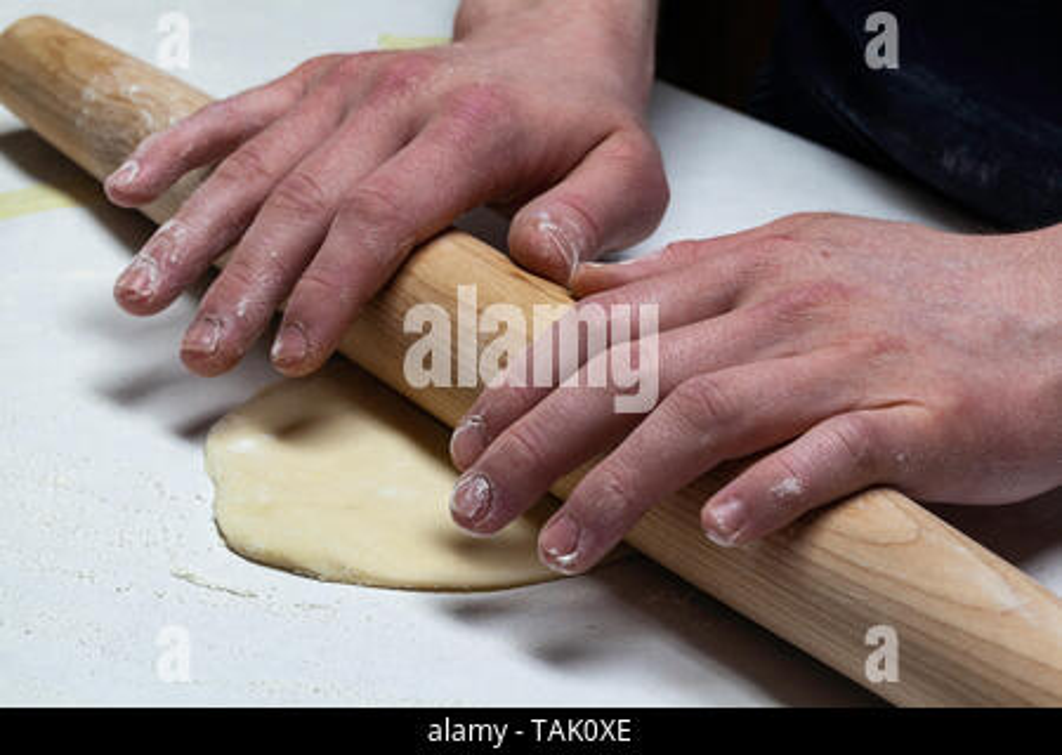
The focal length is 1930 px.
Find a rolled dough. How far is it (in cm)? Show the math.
Location: (355, 489)
Endpoints: (213, 428), (555, 576)
Size in the image = √((555 − 213)² + (576 − 428)²) = 373 px
True size ≈ 10.5 cm
Distance from the camera = focal length × true size ÷ size in the image = 1930 × 10.5 ÷ 373 = 54.3 cm
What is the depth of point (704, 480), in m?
0.49
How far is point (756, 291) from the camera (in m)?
0.51
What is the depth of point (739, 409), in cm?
47.8
